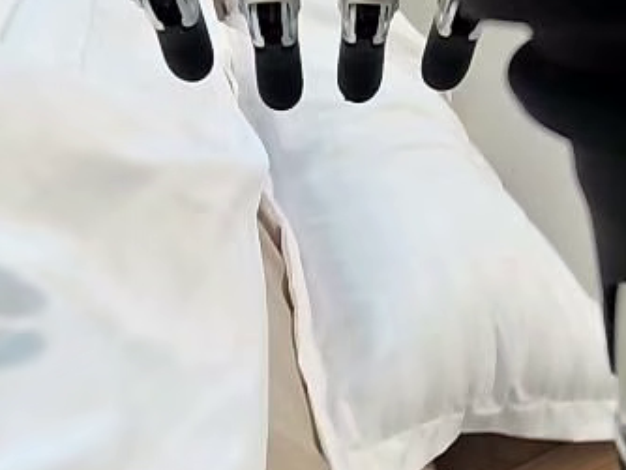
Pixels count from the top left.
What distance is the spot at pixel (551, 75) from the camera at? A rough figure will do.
That's 7 centimetres.
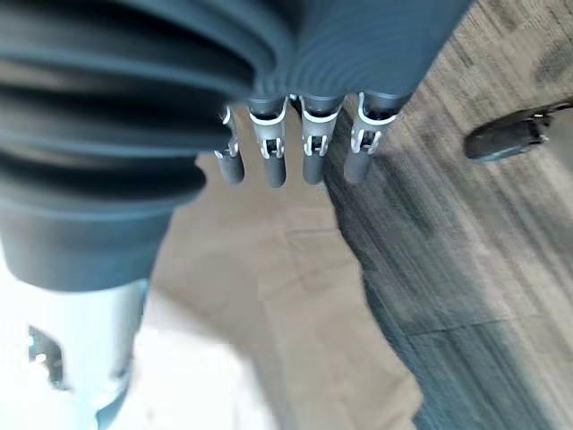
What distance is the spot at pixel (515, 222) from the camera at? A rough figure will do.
That's 52 centimetres.
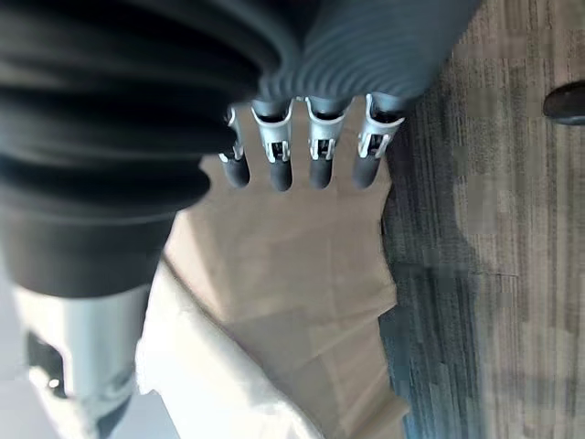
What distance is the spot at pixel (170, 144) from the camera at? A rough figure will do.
That's 5 centimetres.
